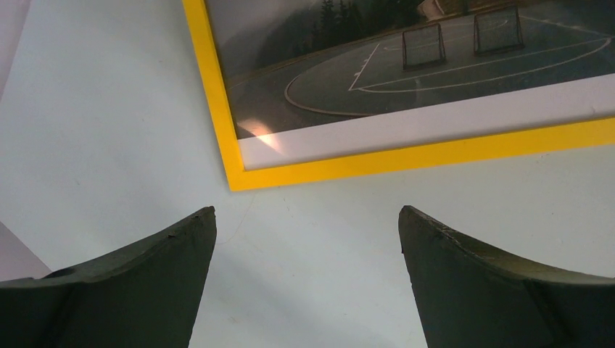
1. How far apart are the spot at pixel column 125, row 59 and the spot at pixel column 542, row 17 in real space, point to point? [centimeters] Format: JSON
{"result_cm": 43.2}
2. As seen in the photo, which lies farther from the camera: the spot at pixel column 250, row 283 or the spot at pixel column 542, row 17? Format: JSON
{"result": "spot at pixel column 250, row 283"}
3. How far does the camera sit from the spot at pixel column 351, row 208? [centimeters] Format: JSON
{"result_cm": 32.8}
4. how far away is the spot at pixel column 364, row 170 from the camera in this shot
[centimeters] Format: JSON
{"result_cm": 31.7}
